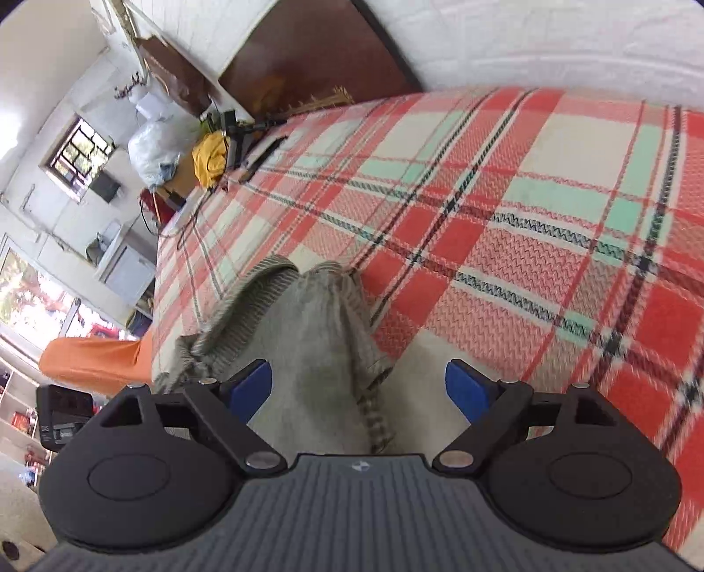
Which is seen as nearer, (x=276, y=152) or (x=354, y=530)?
(x=354, y=530)

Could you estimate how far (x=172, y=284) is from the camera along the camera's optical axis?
2.122 ft

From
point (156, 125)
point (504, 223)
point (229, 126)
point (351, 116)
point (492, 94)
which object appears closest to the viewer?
point (504, 223)

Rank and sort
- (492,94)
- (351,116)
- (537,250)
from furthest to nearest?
(351,116) > (492,94) > (537,250)

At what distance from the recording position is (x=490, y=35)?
0.866 ft

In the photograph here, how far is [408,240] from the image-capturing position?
257mm

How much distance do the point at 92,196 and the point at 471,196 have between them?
111.75 inches

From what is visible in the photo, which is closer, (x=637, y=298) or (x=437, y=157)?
(x=637, y=298)

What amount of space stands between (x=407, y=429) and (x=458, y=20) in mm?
401

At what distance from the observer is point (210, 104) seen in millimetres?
1180

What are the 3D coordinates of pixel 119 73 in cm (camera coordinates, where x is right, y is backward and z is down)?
(-173.0, -149.5, -150.0)

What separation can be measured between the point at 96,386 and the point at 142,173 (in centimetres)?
107.1

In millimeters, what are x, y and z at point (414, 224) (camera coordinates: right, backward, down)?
(44, -264, -48)

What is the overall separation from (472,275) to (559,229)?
0.208ft

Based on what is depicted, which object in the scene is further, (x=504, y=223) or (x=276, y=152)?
(x=276, y=152)

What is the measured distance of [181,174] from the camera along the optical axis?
1297mm

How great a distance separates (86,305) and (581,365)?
10.383 feet

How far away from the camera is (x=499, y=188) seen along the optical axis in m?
0.220

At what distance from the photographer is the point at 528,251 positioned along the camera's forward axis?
178mm

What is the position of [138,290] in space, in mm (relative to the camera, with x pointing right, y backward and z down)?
(-1739, -2154, 53)

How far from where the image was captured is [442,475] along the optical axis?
0.175 ft

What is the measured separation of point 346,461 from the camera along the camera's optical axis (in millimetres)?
57

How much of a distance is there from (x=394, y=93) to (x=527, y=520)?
1.757 feet
